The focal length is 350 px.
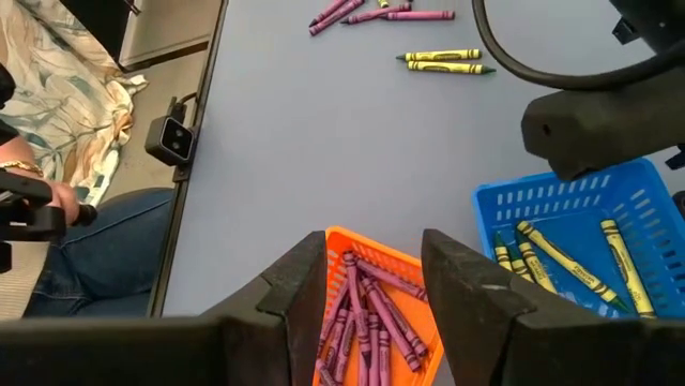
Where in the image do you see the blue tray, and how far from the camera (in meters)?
(578,209), 0.271 meters

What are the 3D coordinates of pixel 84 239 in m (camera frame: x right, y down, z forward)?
(-0.439, 0.083, 0.591)

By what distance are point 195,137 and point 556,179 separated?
404 mm

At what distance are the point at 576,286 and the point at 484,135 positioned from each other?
0.149m

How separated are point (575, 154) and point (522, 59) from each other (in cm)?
23.4

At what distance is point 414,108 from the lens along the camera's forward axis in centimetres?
36.8

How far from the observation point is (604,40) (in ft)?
1.072

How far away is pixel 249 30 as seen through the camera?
0.520 metres

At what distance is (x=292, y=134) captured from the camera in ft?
1.342

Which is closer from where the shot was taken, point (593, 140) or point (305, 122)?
point (593, 140)

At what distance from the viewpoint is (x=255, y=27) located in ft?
1.703

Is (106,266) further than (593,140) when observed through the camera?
Yes

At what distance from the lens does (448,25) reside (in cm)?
39.7

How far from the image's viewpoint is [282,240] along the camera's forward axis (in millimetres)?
357

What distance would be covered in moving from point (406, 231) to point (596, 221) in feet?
0.486

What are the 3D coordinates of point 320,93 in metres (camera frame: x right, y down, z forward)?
(-0.024, -0.117, 0.421)

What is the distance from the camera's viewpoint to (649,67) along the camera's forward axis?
13.6 cm

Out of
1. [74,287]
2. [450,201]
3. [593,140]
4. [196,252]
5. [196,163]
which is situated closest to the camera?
[593,140]
